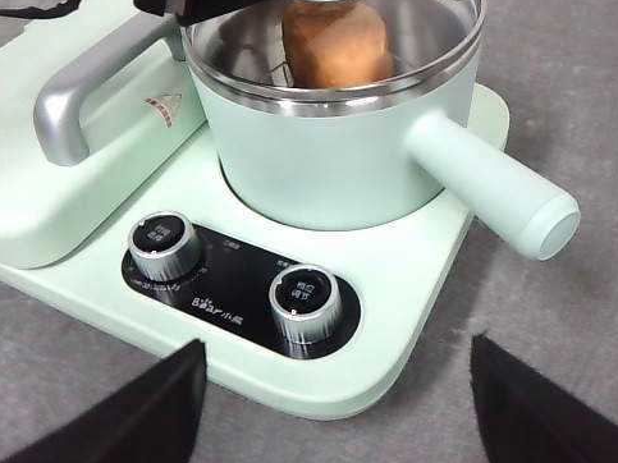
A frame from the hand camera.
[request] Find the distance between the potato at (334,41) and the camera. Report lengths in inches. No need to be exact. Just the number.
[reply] 12
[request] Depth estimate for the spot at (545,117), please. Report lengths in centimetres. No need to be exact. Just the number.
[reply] 45
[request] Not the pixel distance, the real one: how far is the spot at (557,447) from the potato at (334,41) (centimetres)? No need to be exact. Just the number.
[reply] 25
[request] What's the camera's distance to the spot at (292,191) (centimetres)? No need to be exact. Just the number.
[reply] 30
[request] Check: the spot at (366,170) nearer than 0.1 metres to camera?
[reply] no
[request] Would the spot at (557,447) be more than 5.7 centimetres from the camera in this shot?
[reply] yes
